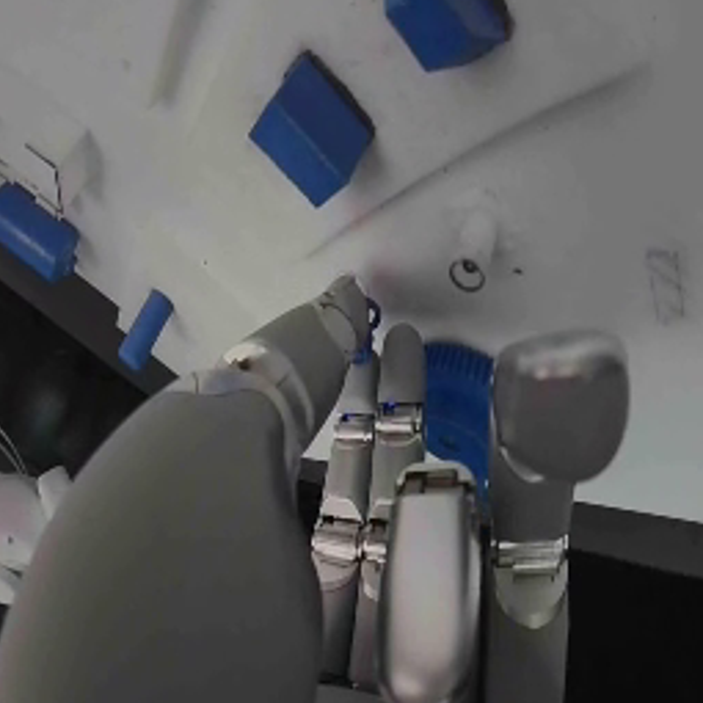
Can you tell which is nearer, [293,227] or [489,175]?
[489,175]

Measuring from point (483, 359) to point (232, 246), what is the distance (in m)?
0.107

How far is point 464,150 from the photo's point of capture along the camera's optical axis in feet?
0.263

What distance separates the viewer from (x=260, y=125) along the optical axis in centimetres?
7.4

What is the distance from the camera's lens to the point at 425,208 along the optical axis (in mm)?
105

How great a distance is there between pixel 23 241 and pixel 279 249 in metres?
0.176

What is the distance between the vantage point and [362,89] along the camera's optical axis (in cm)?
7.9

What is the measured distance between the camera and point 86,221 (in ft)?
0.615

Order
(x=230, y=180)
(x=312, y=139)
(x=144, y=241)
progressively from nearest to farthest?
1. (x=312, y=139)
2. (x=230, y=180)
3. (x=144, y=241)

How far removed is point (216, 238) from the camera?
0.156 meters

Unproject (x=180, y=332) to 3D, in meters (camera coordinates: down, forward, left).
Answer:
(-0.013, 0.226, 0.109)

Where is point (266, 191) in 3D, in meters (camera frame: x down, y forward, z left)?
(-0.041, 0.113, 0.025)

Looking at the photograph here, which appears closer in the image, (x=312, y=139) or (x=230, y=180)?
(x=312, y=139)

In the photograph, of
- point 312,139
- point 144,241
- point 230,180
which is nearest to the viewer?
point 312,139

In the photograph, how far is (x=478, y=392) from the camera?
0.435 ft

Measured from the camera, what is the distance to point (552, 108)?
71 mm

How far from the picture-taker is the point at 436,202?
10.2 cm

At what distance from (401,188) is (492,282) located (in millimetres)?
38

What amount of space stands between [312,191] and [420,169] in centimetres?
2.6

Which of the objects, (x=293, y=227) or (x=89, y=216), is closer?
(x=293, y=227)

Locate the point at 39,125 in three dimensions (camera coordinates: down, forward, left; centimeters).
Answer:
(-8.4, 11.3, 12.0)

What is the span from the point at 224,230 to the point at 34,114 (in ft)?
0.305

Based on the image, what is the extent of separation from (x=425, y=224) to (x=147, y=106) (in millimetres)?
90
